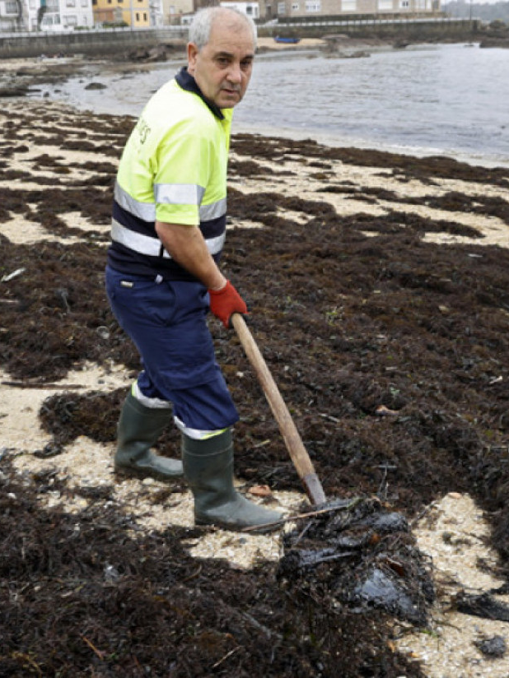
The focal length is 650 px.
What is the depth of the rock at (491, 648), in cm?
238.5
